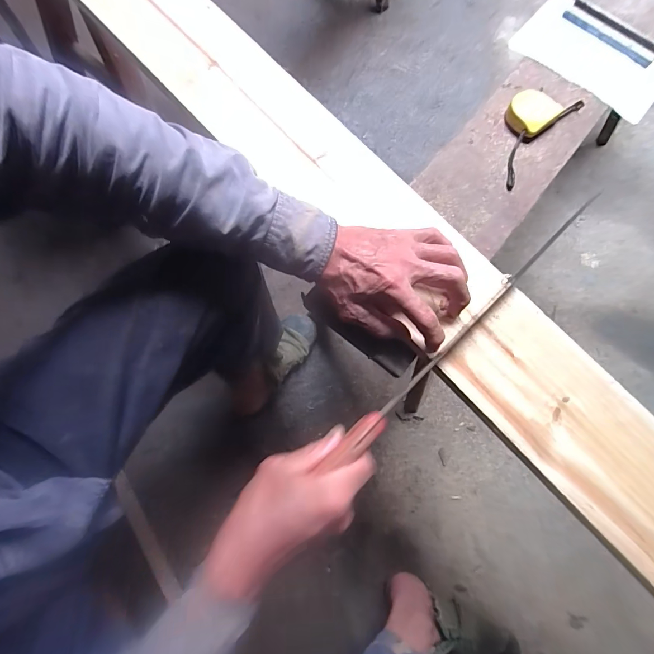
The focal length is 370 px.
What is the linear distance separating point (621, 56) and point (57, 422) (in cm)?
84.9

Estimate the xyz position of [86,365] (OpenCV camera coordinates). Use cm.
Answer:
(-23.0, 3.7, 35.8)

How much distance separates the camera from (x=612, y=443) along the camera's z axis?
14.10 inches

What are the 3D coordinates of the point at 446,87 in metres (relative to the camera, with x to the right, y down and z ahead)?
(0.357, -0.713, 1.115)

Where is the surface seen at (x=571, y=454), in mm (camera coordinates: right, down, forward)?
(230, 120, 353)

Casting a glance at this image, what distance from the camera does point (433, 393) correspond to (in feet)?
2.777

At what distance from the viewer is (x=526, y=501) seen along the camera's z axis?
2.573 feet

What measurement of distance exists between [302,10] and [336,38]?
157mm

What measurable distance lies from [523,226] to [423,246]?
0.806 m

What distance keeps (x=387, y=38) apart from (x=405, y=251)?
1160mm

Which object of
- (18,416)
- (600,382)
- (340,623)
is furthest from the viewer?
(340,623)

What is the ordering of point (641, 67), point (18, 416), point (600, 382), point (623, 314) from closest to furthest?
point (18, 416) < point (600, 382) < point (641, 67) < point (623, 314)

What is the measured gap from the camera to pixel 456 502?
0.783 meters

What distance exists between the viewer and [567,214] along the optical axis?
100.1cm

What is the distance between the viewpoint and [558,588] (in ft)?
2.381

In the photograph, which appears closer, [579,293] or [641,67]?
[641,67]

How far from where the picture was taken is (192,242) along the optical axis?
1.095ft

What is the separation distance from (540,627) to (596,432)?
0.597 metres

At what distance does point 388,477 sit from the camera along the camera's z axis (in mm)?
795

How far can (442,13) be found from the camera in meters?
1.176

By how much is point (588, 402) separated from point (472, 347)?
0.127 metres

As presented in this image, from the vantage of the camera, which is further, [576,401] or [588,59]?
[588,59]
